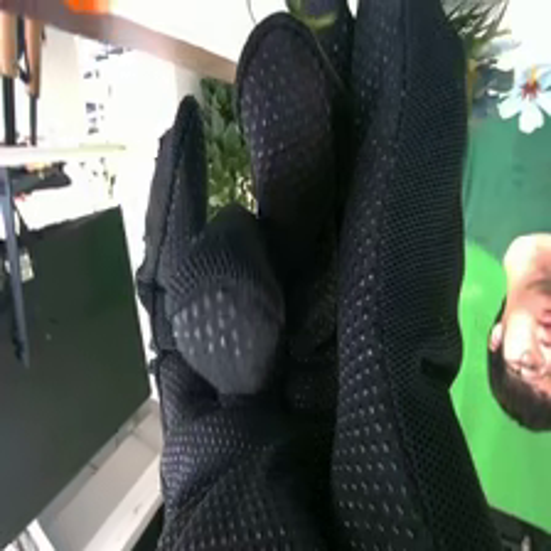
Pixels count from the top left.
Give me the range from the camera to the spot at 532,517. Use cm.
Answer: The depth is 117.1 cm.
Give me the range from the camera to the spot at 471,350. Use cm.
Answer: The depth is 112.2 cm.
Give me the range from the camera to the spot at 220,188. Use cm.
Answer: The depth is 234.4 cm.
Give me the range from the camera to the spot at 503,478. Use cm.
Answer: The depth is 118.6 cm.
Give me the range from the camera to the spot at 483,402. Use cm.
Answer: The depth is 115.1 cm.
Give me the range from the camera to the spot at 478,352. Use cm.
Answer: The depth is 111.4 cm.
